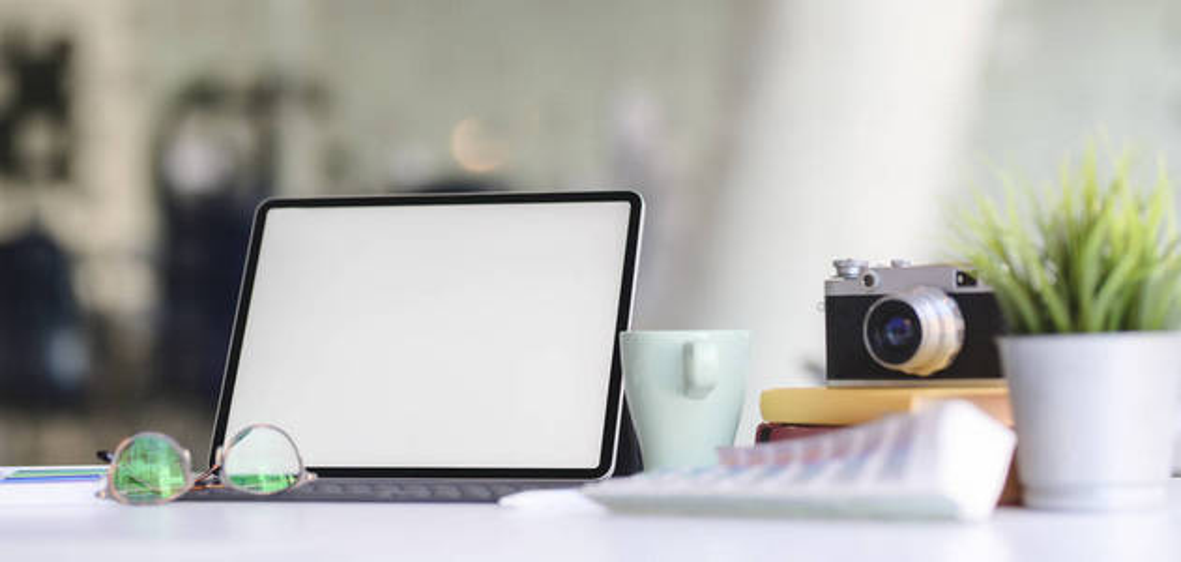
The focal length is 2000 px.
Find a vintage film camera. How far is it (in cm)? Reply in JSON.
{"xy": [910, 325], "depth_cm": 130.6}
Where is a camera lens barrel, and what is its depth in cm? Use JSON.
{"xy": [914, 330], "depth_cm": 130.3}
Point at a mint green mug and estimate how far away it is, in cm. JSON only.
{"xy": [684, 392], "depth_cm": 133.5}
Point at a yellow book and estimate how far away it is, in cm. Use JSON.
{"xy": [873, 403], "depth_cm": 122.4}
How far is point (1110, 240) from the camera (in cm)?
113.8
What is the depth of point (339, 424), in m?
1.488
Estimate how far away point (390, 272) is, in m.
1.533
